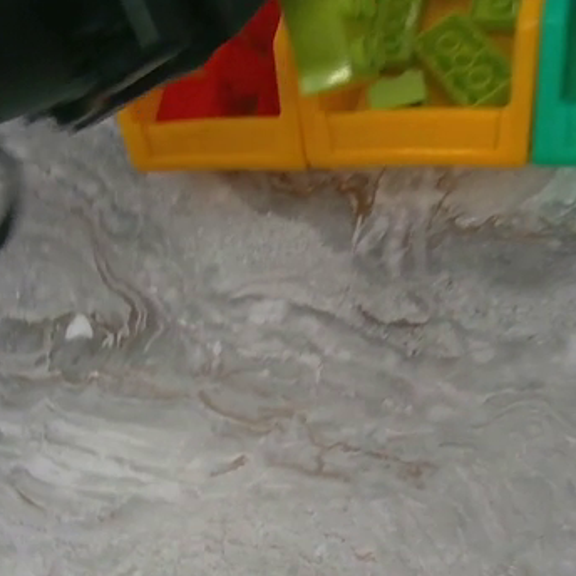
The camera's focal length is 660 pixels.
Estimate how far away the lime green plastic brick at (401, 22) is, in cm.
41.4
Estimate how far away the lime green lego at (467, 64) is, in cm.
37.6
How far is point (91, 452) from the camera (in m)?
0.40
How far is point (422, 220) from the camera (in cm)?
36.8
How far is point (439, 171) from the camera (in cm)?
37.3
